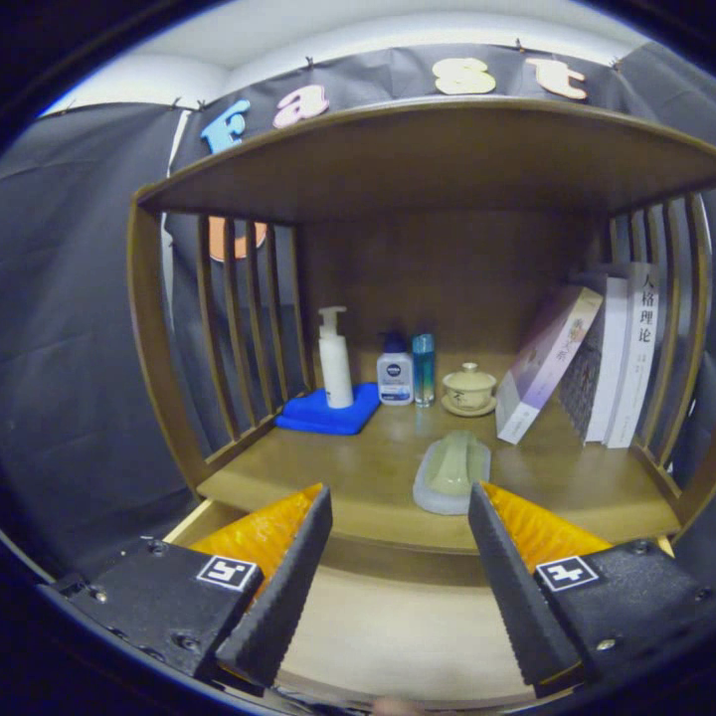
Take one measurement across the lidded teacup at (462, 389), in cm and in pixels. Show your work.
Actual size ≈ 7.6 cm
Edge pixels: (443, 389), (493, 389)
Size in the image = 493 − 443 = 50 px
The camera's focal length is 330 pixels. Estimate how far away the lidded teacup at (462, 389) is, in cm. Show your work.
Depth = focal length × actual size ÷ size in the image = 330 × 7.6 ÷ 50 = 50.2 cm
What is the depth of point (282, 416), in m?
0.480
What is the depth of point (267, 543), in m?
0.089
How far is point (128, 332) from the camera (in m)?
0.790
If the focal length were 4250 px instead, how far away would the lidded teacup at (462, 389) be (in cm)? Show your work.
Depth = focal length × actual size ÷ size in the image = 4250 × 7.6 ÷ 50 = 646.0 cm
